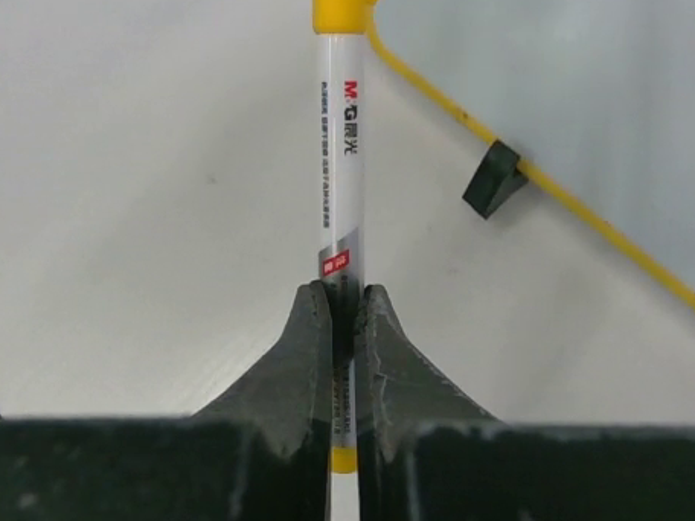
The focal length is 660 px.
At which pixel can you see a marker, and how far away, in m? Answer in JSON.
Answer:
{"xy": [340, 145], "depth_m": 0.131}

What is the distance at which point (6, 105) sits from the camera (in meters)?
0.362

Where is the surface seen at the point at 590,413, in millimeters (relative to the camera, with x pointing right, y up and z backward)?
(99, -62, -269)

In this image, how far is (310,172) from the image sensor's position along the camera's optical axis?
32.4 centimetres

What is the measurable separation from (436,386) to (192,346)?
226mm

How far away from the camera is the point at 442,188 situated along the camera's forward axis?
0.312 metres

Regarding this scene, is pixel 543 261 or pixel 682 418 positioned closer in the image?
pixel 682 418

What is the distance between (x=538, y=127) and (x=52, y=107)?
25.8 centimetres

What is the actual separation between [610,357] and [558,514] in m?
0.265

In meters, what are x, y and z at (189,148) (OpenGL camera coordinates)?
(-0.081, 0.058, -0.338)

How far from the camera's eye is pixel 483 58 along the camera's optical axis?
0.905 ft

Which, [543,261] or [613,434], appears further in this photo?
[543,261]

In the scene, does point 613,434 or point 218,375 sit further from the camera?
point 218,375

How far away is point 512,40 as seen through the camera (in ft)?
0.869

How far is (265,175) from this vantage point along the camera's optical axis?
0.327 m

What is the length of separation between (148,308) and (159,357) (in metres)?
0.024

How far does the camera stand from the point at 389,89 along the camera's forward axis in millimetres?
335

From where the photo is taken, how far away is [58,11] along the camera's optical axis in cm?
38.2
